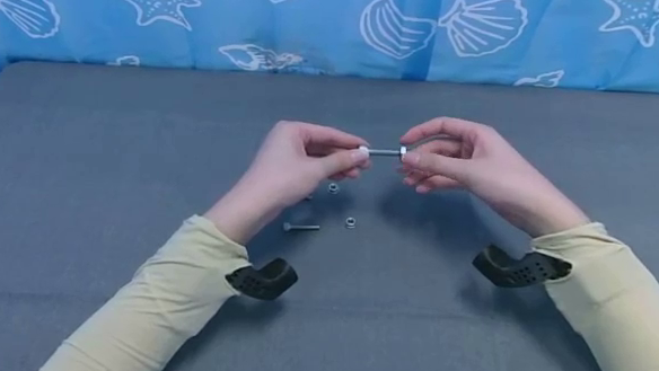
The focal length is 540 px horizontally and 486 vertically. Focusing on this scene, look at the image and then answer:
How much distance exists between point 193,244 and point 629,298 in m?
0.32

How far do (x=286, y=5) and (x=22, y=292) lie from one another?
1.396 ft

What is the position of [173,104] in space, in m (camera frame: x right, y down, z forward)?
(-0.197, -0.112, 0.660)

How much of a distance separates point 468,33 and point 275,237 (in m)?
0.34

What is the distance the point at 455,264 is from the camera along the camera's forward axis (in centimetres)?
53.6

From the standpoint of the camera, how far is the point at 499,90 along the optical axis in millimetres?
685

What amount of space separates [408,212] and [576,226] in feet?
0.62

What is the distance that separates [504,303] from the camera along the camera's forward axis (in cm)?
51.4

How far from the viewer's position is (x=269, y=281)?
439 millimetres

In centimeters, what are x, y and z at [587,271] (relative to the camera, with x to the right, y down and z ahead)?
(18.6, 6.8, 40.6)

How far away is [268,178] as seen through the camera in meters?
0.43

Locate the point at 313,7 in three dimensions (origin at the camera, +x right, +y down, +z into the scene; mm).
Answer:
(-18, -232, 607)

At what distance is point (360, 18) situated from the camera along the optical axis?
2.015 feet

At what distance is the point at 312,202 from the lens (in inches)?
22.73

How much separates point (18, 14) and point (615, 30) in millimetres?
728

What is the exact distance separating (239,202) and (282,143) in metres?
0.07

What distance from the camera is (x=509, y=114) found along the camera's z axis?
25.59 inches

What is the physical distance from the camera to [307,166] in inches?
17.55
